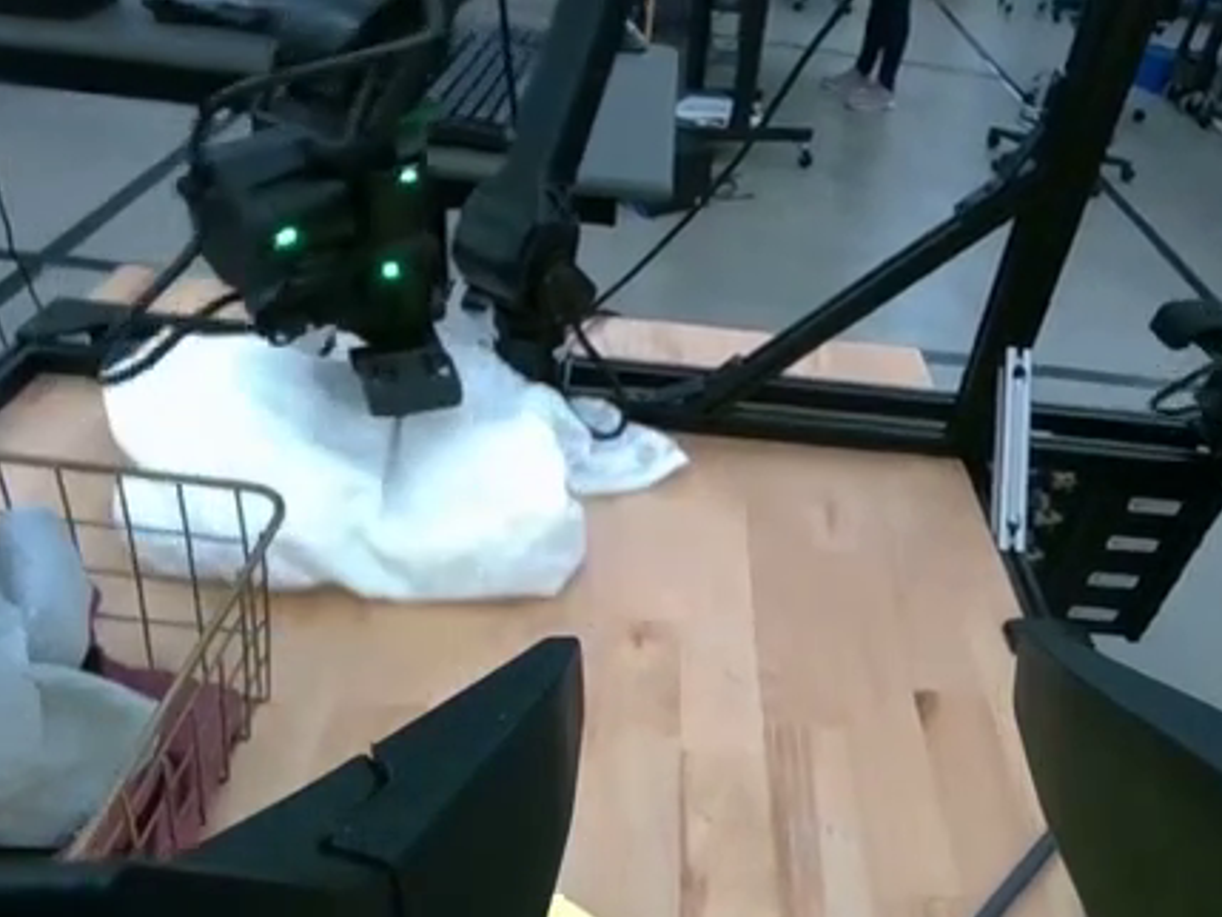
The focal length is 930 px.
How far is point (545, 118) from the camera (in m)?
0.632
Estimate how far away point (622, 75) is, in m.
1.271
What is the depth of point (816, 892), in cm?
44.7
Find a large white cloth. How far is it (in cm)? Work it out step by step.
Position in the image: (360, 471)
Opposite edges: (129, 459), (685, 459)
Size in the image = 685 − 129 = 556 px
Physical size ≈ 35.8 cm
Distance from the camera = focal length × physical size ÷ size in the image = 930 × 35.8 ÷ 556 = 59.9 cm
